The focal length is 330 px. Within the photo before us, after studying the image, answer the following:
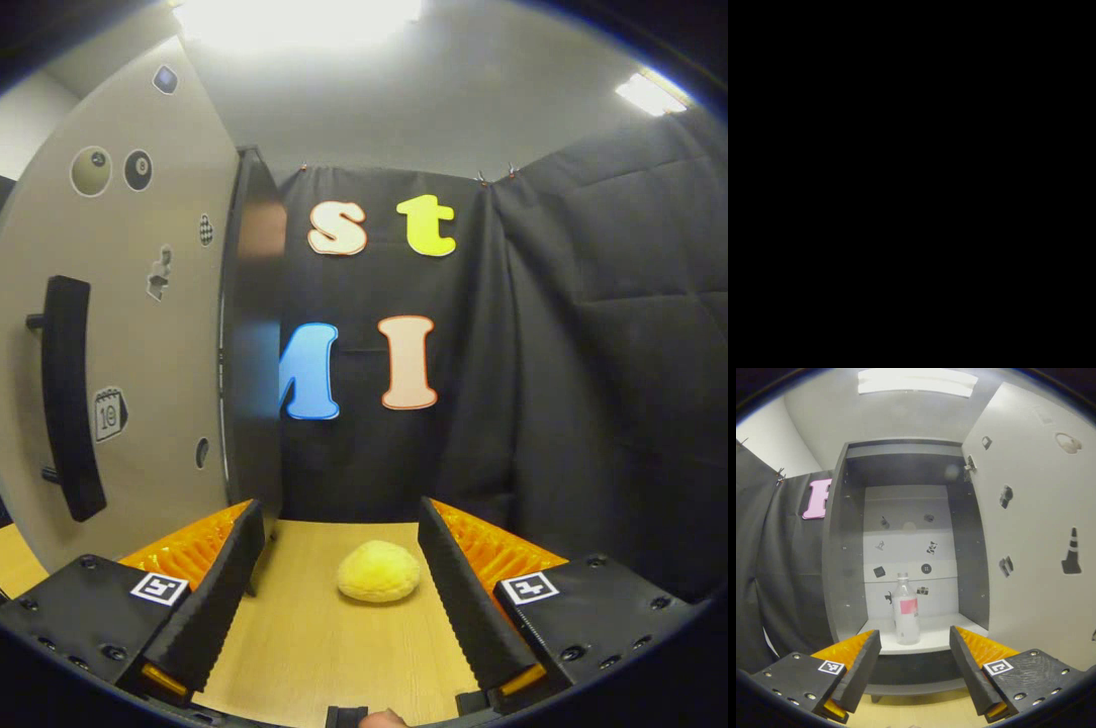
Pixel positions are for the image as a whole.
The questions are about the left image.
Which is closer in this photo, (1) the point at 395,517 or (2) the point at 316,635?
(2) the point at 316,635

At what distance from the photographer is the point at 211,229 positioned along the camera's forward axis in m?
0.340

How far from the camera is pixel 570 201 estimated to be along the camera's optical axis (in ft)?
2.176

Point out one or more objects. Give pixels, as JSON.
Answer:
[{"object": "dark vertical bar handle", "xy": [66, 398]}]

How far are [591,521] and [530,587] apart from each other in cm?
84.2

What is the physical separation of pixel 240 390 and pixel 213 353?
7.8 centimetres

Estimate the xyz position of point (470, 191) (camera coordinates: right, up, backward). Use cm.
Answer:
(37.0, 66.2, -94.6)

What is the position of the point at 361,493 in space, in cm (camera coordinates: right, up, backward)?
(0.0, -41.7, -89.4)

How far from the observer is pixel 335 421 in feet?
2.912

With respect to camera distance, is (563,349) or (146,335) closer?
(146,335)

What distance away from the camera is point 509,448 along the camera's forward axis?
871 millimetres

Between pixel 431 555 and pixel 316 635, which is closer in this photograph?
pixel 431 555

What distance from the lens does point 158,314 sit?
0.253 metres

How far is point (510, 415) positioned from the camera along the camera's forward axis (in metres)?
0.865

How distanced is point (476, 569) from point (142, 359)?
277 millimetres

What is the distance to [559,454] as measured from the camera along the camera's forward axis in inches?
28.09

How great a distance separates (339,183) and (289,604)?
4.135ft

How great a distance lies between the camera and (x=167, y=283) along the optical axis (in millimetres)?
261
